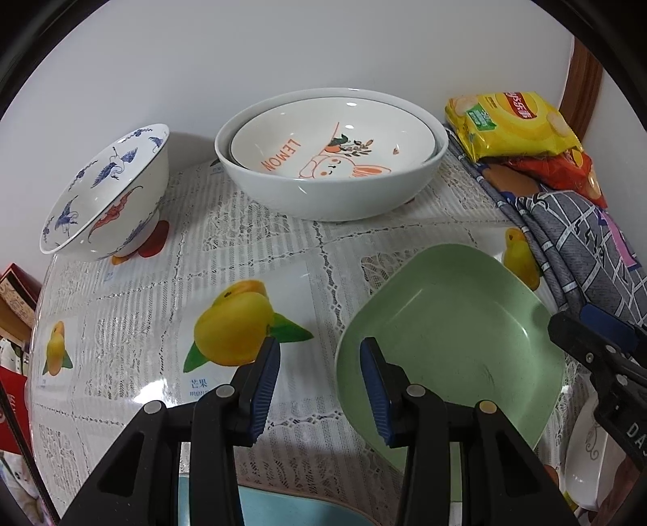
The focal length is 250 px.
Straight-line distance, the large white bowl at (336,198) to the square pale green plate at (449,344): 0.12 m.
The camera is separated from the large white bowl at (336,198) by 0.15 m.
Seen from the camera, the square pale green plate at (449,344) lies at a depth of 0.14 m.
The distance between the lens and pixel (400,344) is 0.14 m.
